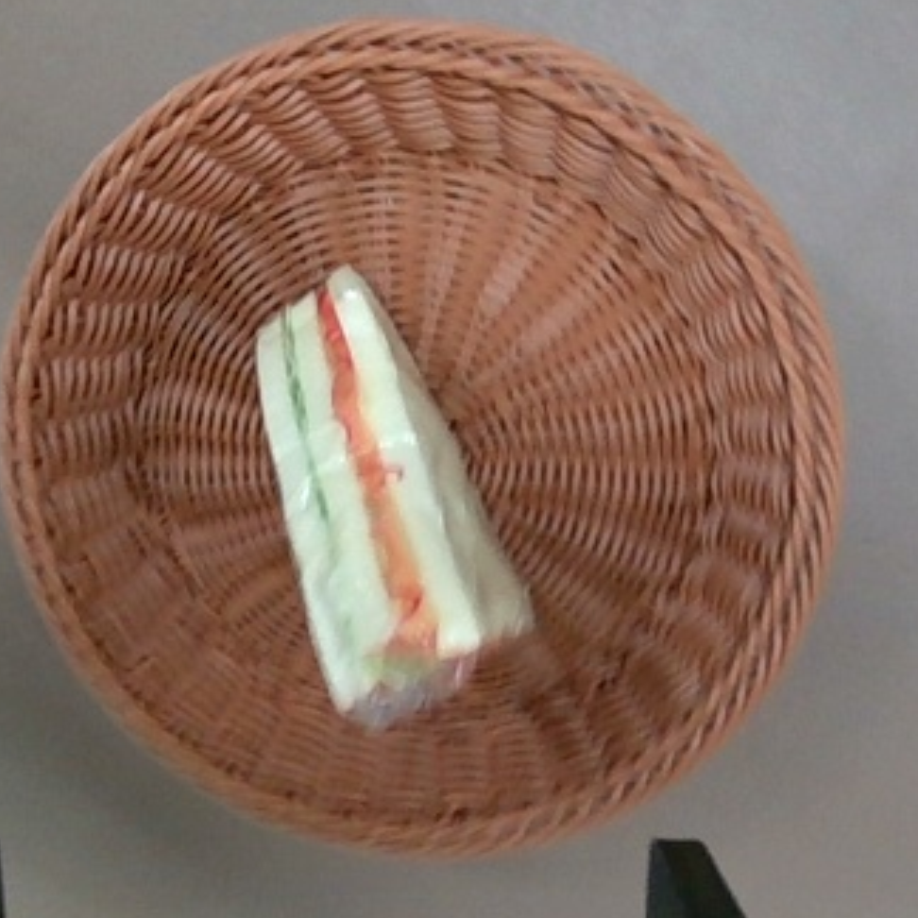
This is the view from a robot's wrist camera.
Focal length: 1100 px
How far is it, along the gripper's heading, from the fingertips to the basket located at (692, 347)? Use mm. Approximately 243 millimeters.
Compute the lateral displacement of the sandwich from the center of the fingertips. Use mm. 3 millimeters right.
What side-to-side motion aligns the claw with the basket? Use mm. 112 millimeters right.
